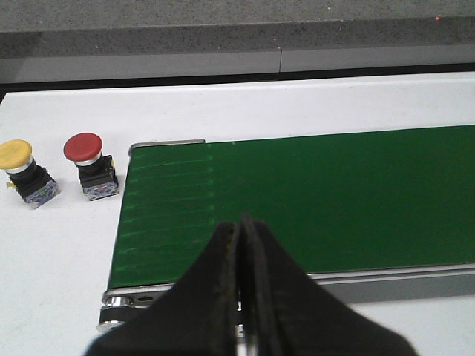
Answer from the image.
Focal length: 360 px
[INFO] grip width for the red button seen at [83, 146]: 37 mm
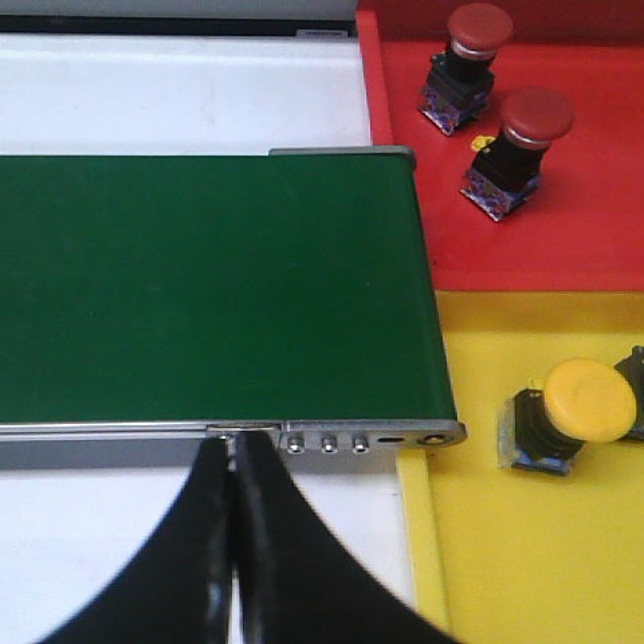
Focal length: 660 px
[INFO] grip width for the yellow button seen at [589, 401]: 37 mm
